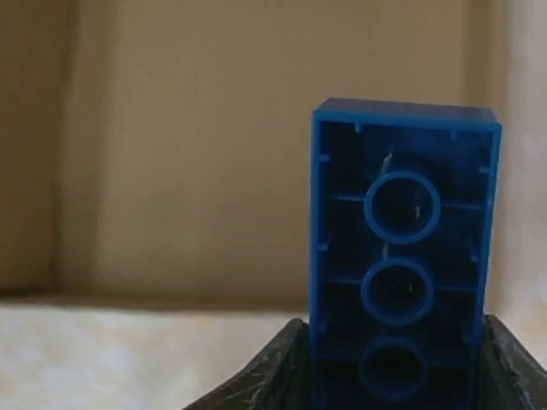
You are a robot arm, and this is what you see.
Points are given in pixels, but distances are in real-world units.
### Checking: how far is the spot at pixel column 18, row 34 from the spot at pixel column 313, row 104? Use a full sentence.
Going straight from the spot at pixel column 18, row 34 to the spot at pixel column 313, row 104 covers 15.6 cm.

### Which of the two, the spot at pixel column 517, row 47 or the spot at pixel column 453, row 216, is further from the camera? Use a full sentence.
Of the spot at pixel column 517, row 47 and the spot at pixel column 453, row 216, the more distant from the viewpoint is the spot at pixel column 517, row 47.

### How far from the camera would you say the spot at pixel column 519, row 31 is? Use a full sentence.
The photo places the spot at pixel column 519, row 31 at a depth of 34.1 cm.

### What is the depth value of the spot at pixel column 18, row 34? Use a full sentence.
The photo places the spot at pixel column 18, row 34 at a depth of 39.4 cm.

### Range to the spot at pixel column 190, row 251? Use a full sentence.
The z-distance from the camera to the spot at pixel column 190, row 251 is 39.0 cm.

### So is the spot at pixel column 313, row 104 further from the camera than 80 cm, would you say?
nope

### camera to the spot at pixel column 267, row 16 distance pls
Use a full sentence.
From the viewpoint of this photo, the spot at pixel column 267, row 16 is 39.0 cm away.

